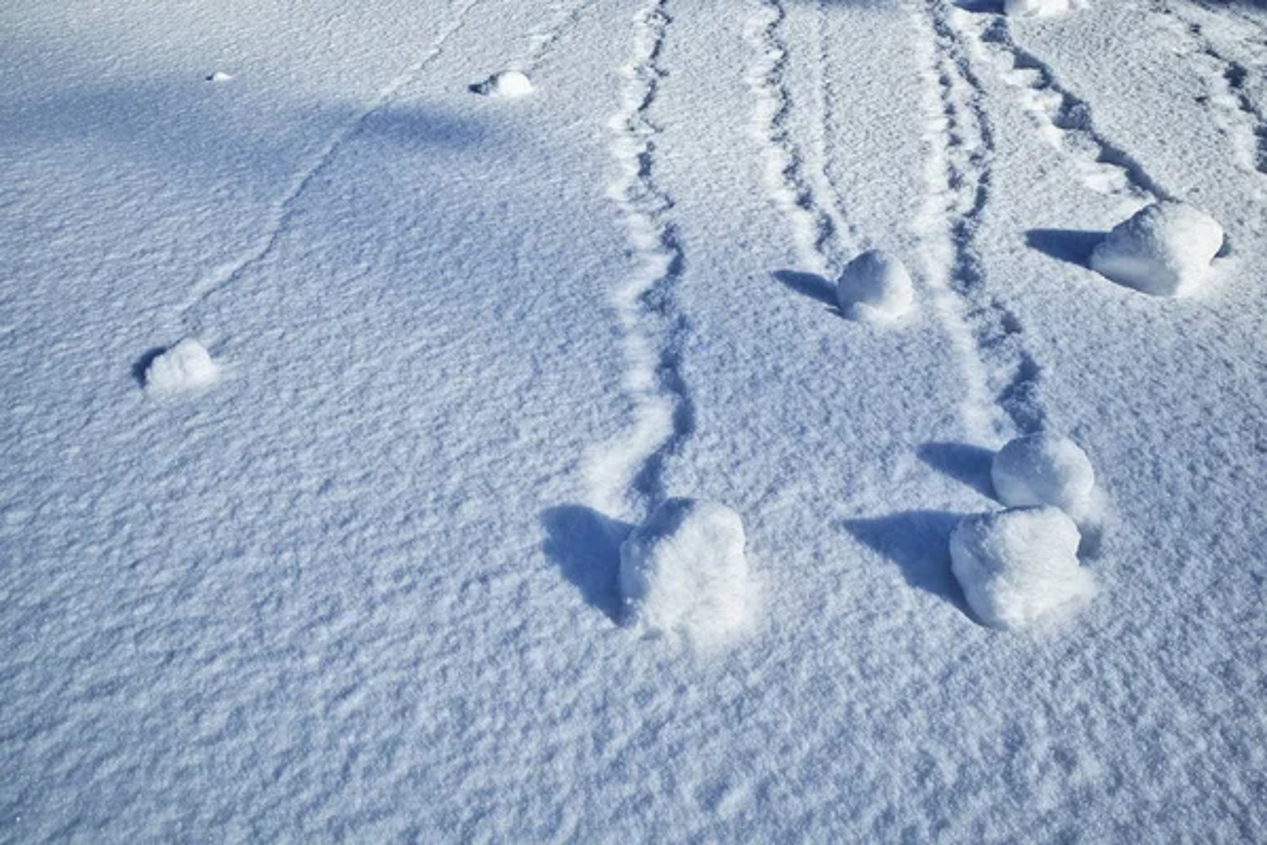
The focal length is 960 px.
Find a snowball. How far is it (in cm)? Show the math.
Position in the image: (1020, 567)
Endpoints: (951, 543), (1094, 592)
Size in pixels = √((1094 - 951)² + (592 - 543)²) = 151 px
Real size ≈ 16.0 cm
Distance = focal length × real size / size in pixels = 960 × 16.0 / 151 = 101.7 cm
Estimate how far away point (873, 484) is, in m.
1.157
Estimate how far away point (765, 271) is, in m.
1.464
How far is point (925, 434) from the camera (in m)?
1.211
